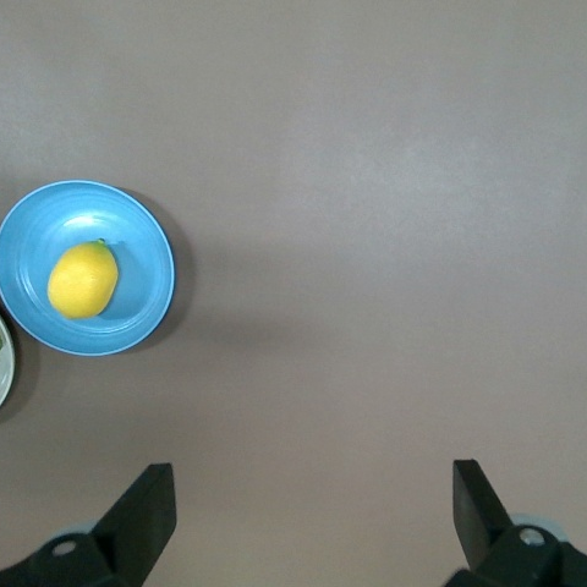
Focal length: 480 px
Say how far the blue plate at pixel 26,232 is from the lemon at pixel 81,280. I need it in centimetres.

Approximately 10.9 centimetres.

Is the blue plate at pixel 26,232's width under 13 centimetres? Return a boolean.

False

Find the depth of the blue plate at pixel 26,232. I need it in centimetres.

Approximately 53.1 centimetres.

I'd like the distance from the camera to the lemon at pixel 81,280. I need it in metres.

Approximately 0.492 metres.

